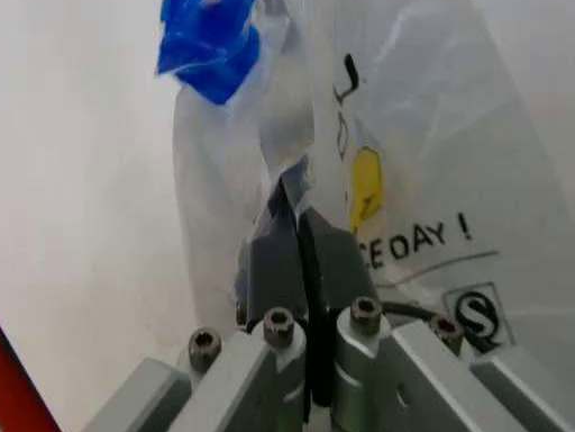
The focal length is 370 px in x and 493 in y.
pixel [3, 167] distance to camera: 24in.
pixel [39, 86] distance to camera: 21in.
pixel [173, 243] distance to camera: 22in.
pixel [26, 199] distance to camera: 24in.
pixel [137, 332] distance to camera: 25in.
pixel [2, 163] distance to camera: 23in.
